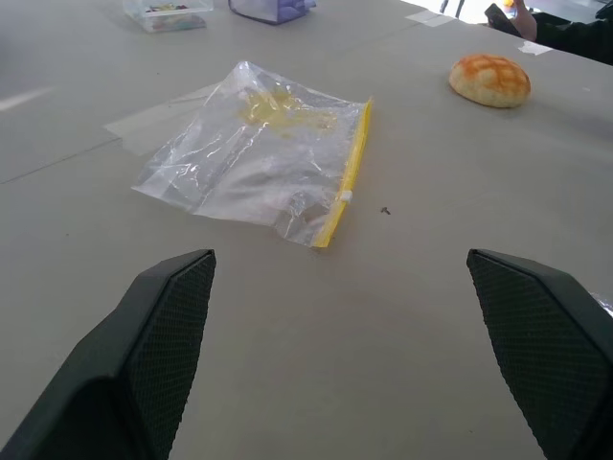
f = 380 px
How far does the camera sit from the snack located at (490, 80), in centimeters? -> 42.4 cm
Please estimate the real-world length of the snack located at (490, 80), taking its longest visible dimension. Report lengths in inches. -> 3.5 in
